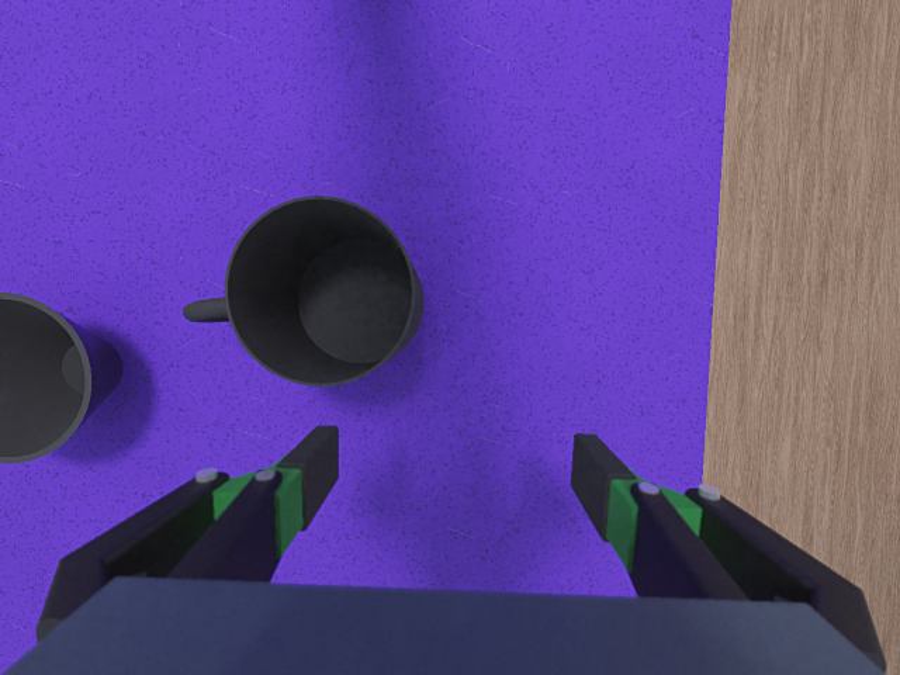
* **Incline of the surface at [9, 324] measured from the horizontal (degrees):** 62
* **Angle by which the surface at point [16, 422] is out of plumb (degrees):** 28
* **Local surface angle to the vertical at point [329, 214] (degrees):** 0
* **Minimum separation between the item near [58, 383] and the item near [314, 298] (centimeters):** 6.0
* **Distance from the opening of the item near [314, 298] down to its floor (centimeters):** 7.8
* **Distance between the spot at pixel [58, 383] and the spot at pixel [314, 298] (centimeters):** 18.1
